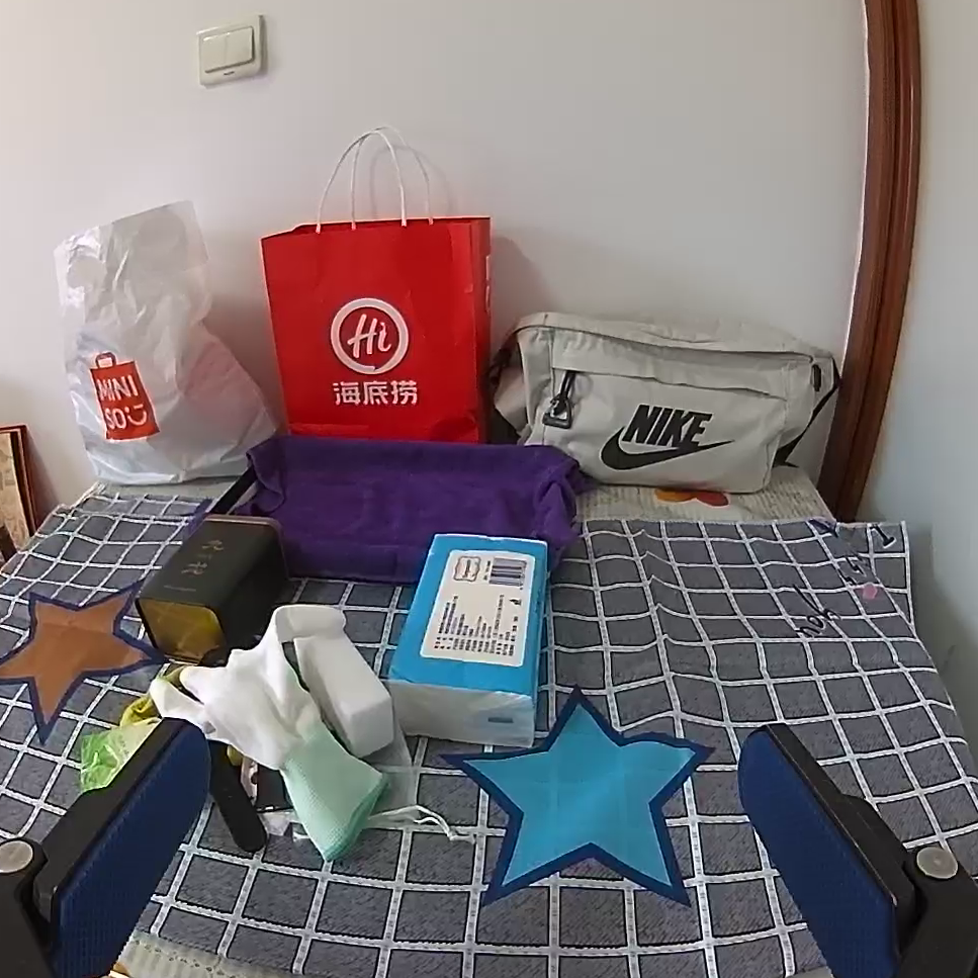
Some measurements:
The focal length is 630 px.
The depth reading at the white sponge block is 343 millimeters.
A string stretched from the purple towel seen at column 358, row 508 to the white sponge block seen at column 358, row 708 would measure 319 millimeters.
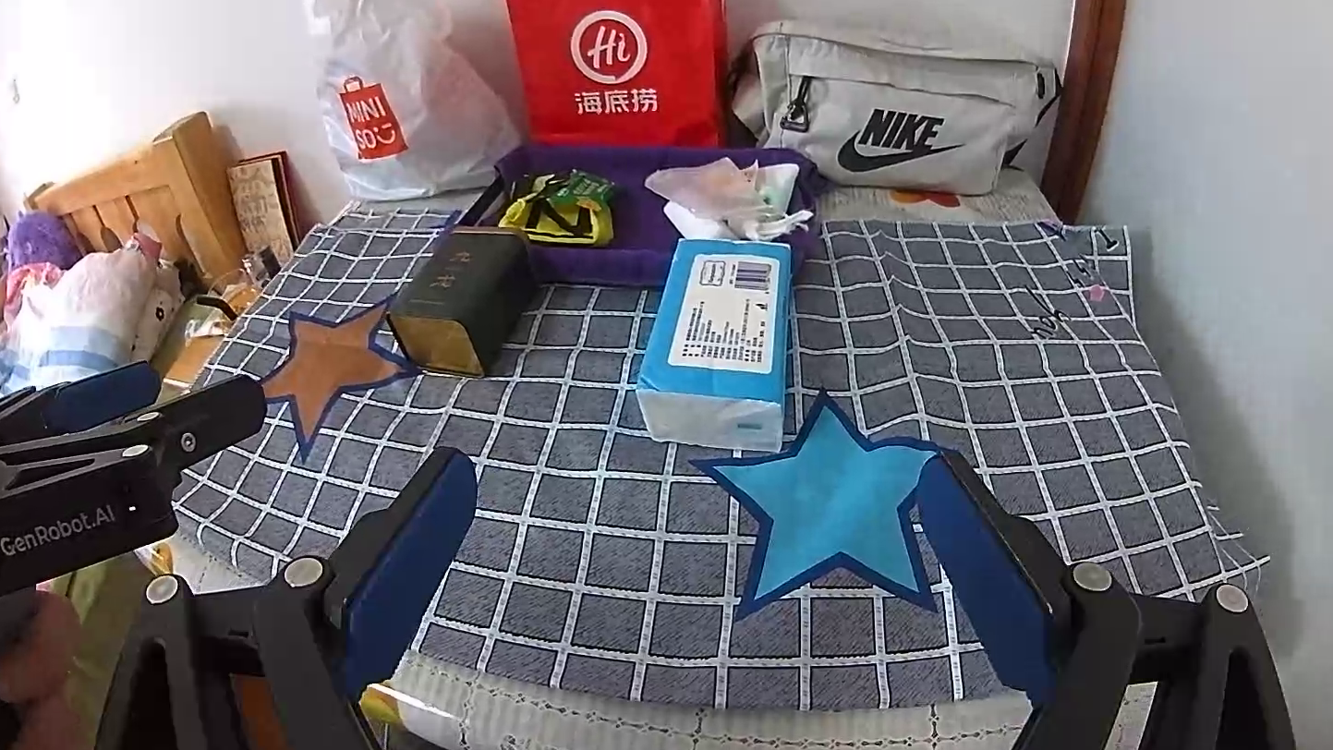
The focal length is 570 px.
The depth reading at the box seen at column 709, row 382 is 339 millimeters.
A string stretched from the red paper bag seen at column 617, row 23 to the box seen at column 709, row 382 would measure 412 millimeters.
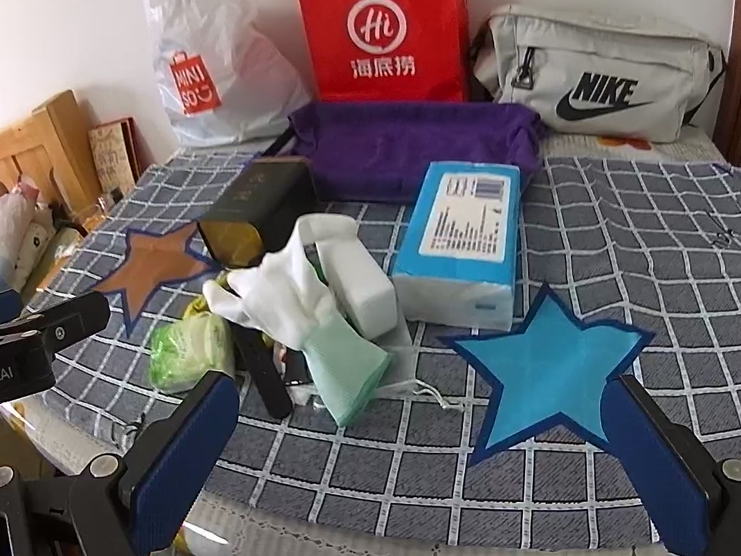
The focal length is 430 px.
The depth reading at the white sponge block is 295 millimeters.
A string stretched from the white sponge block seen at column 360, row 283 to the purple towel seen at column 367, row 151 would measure 309 millimeters.
